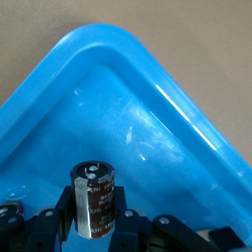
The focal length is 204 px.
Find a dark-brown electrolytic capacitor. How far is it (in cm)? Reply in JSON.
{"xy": [95, 207], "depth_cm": 12.7}
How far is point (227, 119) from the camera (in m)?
0.181
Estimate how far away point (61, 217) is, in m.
0.123
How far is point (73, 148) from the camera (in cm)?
17.4
